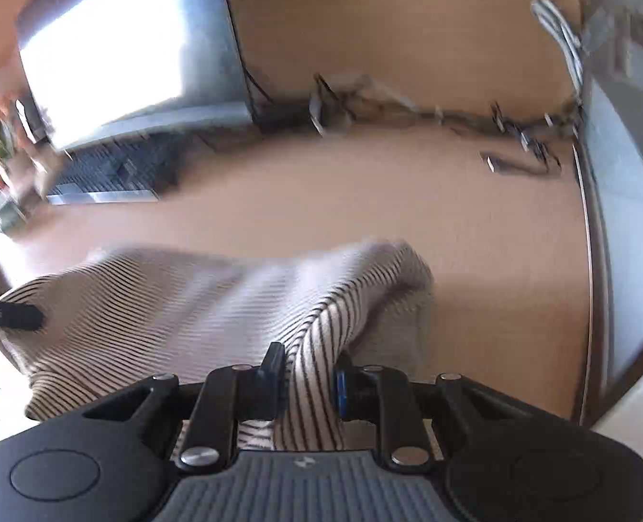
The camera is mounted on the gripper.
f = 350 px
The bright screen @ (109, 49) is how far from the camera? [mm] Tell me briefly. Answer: Somewhere near 422 mm.
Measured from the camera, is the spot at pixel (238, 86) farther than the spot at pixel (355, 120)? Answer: Nope.
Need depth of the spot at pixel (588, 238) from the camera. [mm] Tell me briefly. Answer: Roughly 276 mm.
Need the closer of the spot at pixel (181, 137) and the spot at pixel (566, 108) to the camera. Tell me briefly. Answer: Going with the spot at pixel (566, 108).
